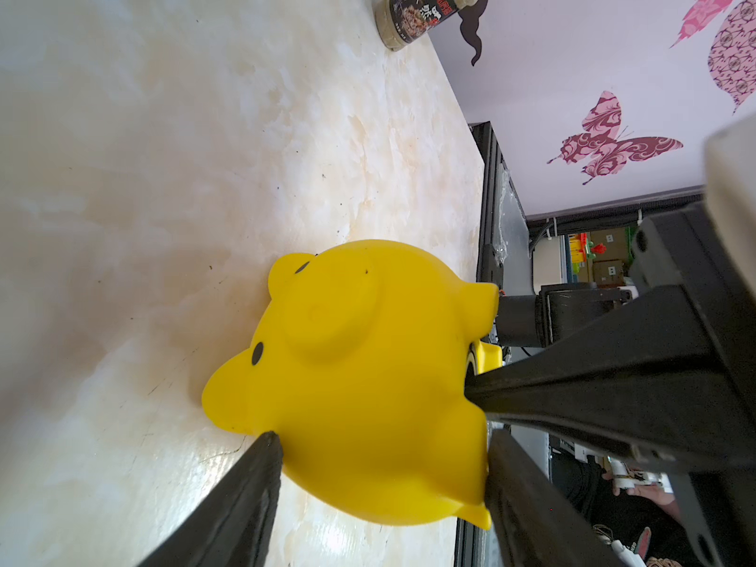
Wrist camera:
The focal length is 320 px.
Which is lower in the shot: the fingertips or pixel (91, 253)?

The fingertips are lower in the shot.

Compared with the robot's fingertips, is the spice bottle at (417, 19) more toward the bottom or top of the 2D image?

The spice bottle at (417, 19) is nearer the top of the 2D image than the robot's fingertips.

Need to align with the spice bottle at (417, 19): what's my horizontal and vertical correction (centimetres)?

Move 3.4 cm right and 14.6 cm up.

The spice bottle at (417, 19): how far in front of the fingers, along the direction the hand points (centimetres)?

It's 27.0 cm.

